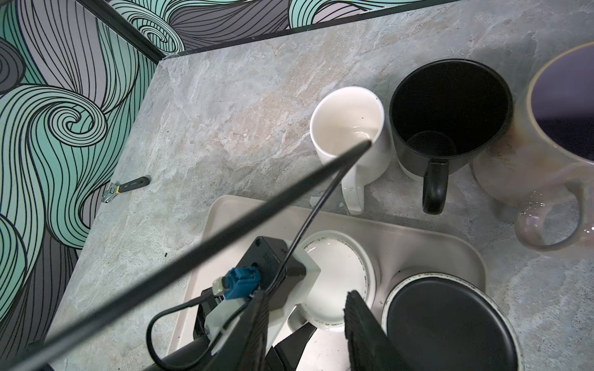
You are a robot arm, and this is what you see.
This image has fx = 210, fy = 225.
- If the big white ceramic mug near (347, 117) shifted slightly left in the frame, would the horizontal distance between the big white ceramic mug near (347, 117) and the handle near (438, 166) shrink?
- No.
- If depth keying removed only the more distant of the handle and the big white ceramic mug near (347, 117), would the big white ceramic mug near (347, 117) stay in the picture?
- No.
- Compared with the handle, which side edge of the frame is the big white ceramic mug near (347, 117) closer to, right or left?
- Left.
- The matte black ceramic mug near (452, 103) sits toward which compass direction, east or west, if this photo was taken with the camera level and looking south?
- West.
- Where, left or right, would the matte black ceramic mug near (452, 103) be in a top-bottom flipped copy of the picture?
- Right.
